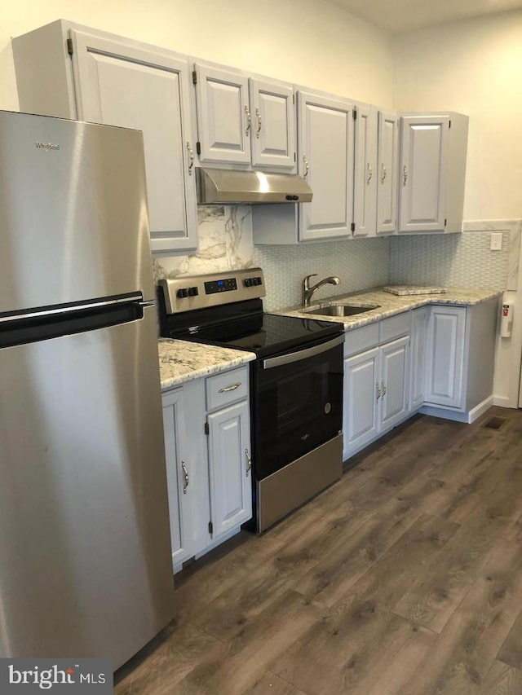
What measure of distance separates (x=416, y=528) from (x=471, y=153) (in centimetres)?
283

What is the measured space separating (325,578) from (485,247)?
288 cm

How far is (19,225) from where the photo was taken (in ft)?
4.32

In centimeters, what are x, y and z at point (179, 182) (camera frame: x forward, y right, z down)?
(231, -34, -69)

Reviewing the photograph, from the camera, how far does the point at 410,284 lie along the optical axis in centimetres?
452

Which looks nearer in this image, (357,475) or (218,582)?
(218,582)

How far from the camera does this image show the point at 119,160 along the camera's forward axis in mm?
1536

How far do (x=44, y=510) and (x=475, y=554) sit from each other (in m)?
1.87

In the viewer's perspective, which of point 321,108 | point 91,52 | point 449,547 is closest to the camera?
point 91,52

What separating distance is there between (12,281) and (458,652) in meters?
1.83

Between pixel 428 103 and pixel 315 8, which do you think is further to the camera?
pixel 428 103

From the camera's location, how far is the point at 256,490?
2506 mm

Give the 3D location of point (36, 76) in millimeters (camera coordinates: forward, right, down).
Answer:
(1965, -799, -966)

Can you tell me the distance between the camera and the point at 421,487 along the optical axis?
3.04m

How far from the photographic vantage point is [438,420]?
4.06 m

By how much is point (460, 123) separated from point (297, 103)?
64.7 inches

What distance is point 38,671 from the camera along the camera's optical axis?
4.93 feet

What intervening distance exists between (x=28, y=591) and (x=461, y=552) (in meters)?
1.82

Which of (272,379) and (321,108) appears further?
(321,108)

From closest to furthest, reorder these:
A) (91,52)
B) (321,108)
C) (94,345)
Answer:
(94,345) → (91,52) → (321,108)

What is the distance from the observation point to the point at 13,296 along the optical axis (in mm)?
1320

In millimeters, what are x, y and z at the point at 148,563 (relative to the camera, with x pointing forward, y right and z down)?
(1795, -367, 702)

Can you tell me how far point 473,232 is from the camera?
416cm
